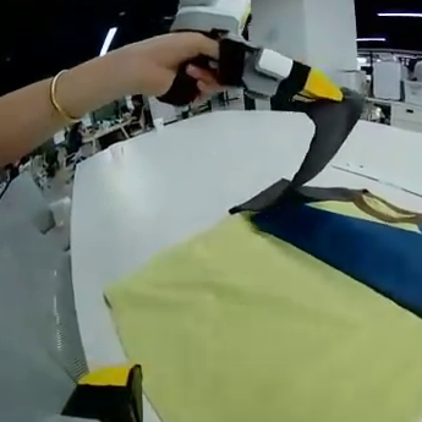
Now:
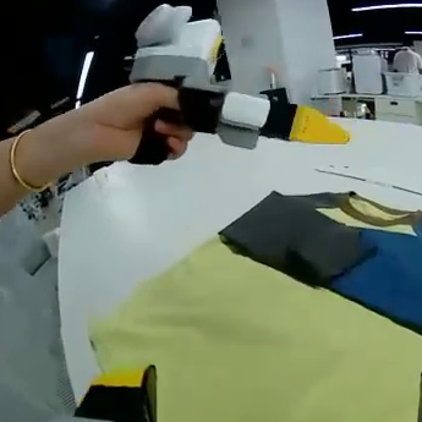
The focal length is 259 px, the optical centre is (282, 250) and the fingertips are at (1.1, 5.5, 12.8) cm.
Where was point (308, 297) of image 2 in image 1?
[319, 276]
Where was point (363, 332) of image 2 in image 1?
[368, 311]
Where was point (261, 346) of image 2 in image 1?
[273, 314]
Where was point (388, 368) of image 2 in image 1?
[388, 347]
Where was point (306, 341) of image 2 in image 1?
[316, 313]
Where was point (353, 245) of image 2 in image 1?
[364, 235]
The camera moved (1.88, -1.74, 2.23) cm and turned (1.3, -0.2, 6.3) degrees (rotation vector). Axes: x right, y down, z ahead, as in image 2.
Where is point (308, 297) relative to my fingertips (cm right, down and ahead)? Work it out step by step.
Match in image 1: (319, 276)
Lens distortion: too large to triangulate
Estimated depth ≈ 24.9 cm
Right of the camera = (x − centre x) × depth / focal length = (308 − 282) × 24.9 / 259 = 2.5 cm
Down from the camera = (y − centre y) × depth / focal length = (297 − 250) × 24.9 / 259 = 4.5 cm
Offset = (right, down, depth) − fingertips = (2.5, 4.5, 24.9) − (1.1, 5.5, 12.8) = (1.4, -1.0, 12.1) cm
Would closing now pinch that exact spot? no
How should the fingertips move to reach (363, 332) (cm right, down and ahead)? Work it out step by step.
Match in image 1: (368, 311)
Lens distortion: too large to triangulate
Estimated depth ≈ 20.5 cm
Right of the camera ≈ 6.9 cm
Down from the camera ≈ 6.9 cm
Offset = (right, down, depth) − fingertips = (6.9, 6.9, 20.5) − (1.1, 5.5, 12.8) = (5.8, 1.4, 7.7) cm
Would closing now pinch that exact spot? no
